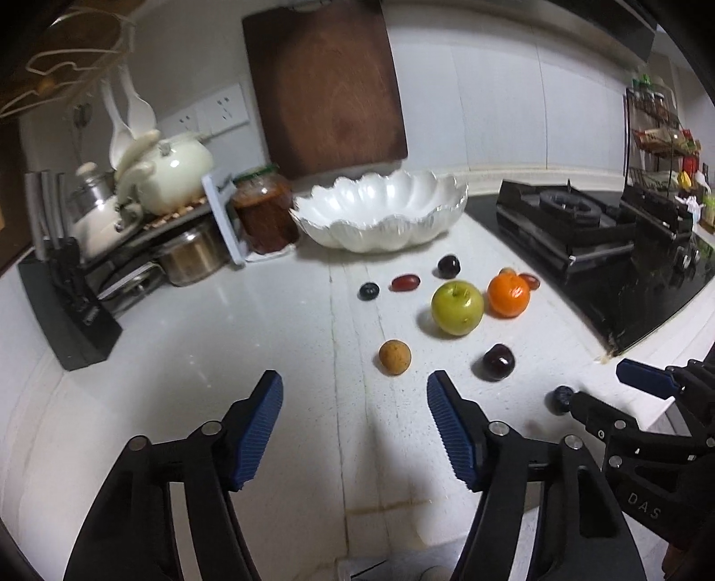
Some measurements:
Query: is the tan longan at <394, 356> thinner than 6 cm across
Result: Yes
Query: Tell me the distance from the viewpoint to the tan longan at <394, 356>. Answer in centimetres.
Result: Roughly 21.3 cm
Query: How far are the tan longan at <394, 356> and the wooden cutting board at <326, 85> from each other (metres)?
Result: Roughly 0.488 m
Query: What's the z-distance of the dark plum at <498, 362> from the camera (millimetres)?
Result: Roughly 186 mm
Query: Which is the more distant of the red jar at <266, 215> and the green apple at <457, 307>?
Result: The red jar
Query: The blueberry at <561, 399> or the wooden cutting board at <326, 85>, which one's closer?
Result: The blueberry
